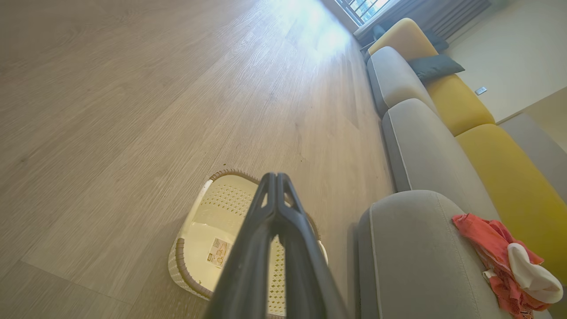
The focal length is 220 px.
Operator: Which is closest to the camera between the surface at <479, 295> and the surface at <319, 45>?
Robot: The surface at <479, 295>.
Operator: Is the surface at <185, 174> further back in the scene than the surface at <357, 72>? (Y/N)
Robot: N.
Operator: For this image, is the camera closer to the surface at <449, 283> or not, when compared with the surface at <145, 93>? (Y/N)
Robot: Y.
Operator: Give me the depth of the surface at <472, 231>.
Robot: Approximately 0.537 meters.
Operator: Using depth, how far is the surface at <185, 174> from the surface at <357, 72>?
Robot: Approximately 2.178 meters.
